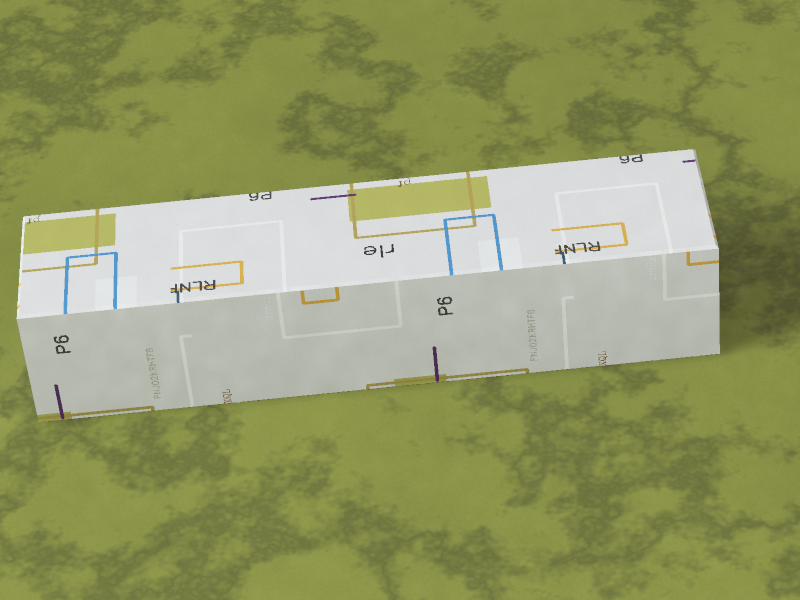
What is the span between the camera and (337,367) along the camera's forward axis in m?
0.798

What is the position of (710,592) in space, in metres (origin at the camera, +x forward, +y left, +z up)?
(0.734, -0.079, -0.074)

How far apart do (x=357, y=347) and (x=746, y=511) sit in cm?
11.7

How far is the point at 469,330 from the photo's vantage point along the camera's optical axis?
0.792m

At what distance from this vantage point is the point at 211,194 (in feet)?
2.885

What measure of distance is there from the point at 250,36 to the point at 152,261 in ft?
0.555

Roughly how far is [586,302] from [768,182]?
10.1cm

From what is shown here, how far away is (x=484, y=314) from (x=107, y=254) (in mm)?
106

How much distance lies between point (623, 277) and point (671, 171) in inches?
1.58

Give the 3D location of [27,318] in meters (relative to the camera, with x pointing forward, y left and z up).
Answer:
(0.780, 0.101, -0.005)

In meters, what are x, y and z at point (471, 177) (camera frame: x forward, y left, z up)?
(0.811, -0.020, 0.034)

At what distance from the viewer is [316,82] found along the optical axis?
920mm

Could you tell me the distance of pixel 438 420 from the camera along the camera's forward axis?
793 millimetres

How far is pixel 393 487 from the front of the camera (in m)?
0.773

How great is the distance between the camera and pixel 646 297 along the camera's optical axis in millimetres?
789

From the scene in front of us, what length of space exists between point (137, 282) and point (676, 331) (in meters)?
0.149

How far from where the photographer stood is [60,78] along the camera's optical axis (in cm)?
93.3

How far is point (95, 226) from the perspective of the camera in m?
0.807
